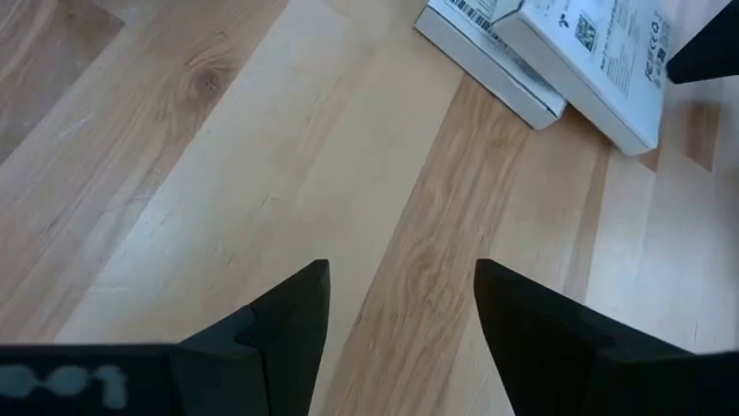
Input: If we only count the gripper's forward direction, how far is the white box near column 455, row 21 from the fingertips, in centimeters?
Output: About 9.4 cm
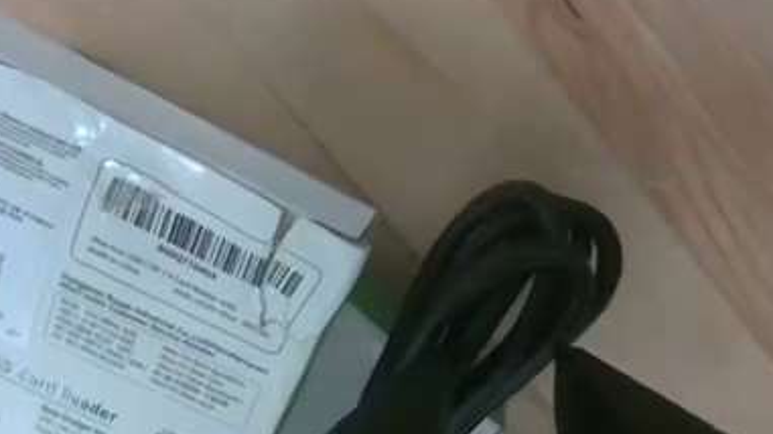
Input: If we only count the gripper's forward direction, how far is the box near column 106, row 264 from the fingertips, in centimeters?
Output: About 1.0 cm
